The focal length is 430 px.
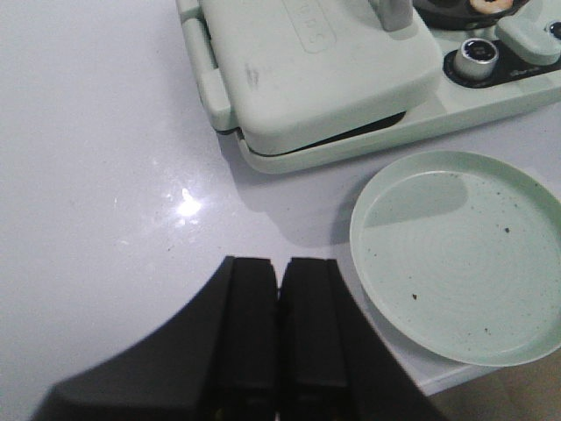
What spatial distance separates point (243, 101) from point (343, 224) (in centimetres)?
13.8

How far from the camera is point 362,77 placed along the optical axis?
1.059ft

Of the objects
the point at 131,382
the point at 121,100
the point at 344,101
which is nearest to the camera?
the point at 131,382

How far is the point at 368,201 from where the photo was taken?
38.1 cm

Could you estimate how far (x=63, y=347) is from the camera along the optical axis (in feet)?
1.093

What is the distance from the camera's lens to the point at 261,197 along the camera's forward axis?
0.396 m

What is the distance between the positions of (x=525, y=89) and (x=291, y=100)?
0.213 m

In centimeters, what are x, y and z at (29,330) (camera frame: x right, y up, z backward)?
(-19.6, -10.7, -34.0)

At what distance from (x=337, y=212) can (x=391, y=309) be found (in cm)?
9.4

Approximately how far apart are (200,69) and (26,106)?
215 millimetres

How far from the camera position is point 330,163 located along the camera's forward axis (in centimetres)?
41.4

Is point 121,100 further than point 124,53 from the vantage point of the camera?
No

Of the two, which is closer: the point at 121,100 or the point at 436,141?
the point at 436,141

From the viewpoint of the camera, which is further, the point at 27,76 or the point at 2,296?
the point at 27,76

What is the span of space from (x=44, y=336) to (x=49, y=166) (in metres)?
0.163

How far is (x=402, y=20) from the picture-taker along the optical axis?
327 mm

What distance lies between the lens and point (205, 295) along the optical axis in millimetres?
93

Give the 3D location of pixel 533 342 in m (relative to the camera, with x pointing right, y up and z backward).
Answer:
(0.187, -0.111, -0.323)

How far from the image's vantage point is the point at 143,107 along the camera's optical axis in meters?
0.454

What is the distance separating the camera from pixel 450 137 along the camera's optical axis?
42.4 centimetres

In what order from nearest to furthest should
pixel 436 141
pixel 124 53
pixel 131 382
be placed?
pixel 131 382 < pixel 436 141 < pixel 124 53

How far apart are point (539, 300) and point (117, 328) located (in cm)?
32.9

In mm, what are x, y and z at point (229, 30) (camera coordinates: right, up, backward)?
(-43, 136, -364)
